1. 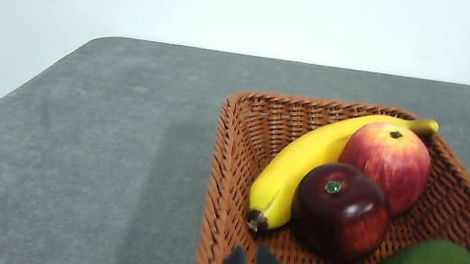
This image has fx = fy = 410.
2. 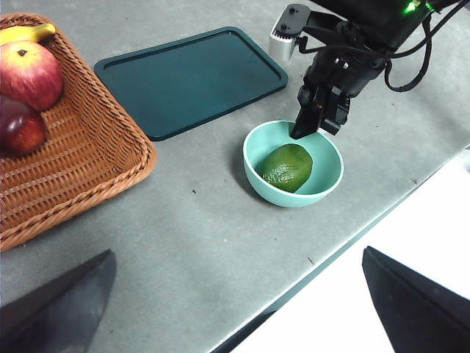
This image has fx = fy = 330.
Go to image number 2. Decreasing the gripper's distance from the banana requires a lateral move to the left.
